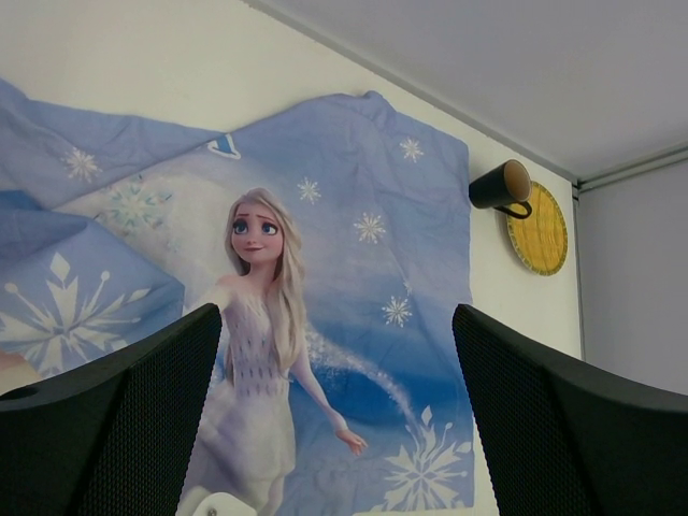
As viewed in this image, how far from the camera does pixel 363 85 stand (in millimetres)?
621

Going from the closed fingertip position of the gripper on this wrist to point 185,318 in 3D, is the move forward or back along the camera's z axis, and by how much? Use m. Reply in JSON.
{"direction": "back", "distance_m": 0.022}

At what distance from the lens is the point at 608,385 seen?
0.255 feet

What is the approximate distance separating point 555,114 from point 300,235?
1.744 ft

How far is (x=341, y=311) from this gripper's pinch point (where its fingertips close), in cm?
36.6

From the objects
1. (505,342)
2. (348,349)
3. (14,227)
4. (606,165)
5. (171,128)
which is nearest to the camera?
(505,342)

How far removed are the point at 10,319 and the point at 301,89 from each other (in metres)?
0.420

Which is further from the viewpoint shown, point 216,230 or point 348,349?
point 348,349

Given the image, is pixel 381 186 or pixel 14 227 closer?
pixel 14 227

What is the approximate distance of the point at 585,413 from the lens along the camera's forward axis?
0.231ft

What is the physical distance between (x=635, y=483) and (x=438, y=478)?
56.9cm

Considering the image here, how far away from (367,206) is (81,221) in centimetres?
34.0

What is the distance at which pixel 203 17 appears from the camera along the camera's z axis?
0.499 meters

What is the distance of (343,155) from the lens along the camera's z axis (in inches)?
22.12

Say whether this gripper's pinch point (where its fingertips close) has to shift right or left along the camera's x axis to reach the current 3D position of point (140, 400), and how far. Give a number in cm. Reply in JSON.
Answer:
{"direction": "left", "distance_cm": 4.0}

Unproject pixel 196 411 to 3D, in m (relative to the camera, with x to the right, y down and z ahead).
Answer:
(-0.044, 0.044, 0.123)

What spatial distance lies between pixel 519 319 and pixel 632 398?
27.69 inches

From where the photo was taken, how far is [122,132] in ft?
1.389

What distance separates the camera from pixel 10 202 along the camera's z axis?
0.348 metres

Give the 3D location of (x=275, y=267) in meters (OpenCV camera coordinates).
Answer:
(-0.078, 0.008, 0.476)

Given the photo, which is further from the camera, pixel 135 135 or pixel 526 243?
pixel 526 243

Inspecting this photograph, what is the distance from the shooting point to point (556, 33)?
56.9 centimetres

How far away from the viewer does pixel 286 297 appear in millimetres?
485

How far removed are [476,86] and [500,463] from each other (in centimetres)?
68.8

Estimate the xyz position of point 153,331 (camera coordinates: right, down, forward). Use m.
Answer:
(-0.173, 0.064, 0.378)

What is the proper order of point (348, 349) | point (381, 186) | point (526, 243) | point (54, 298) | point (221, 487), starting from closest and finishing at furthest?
point (54, 298) < point (221, 487) < point (348, 349) < point (381, 186) < point (526, 243)

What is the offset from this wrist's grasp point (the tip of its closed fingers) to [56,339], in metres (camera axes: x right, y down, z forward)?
(-0.216, 0.042, 0.168)
